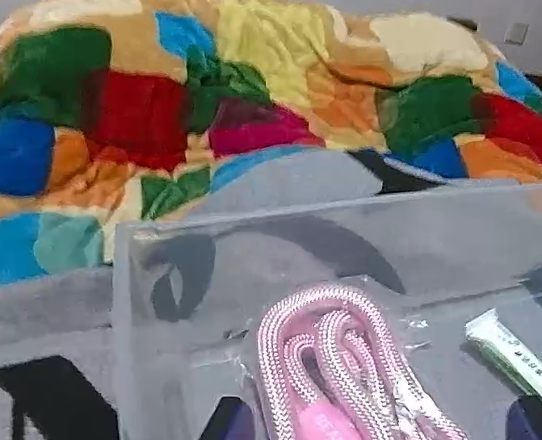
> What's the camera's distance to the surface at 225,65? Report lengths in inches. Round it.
About 27 in.
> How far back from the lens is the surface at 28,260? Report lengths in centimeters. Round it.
About 42 cm.
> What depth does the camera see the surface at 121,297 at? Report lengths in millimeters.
About 159 mm.
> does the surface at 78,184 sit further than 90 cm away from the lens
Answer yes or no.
No.
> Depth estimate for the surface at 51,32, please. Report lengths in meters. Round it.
About 0.55 m.
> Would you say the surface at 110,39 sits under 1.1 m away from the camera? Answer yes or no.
Yes.
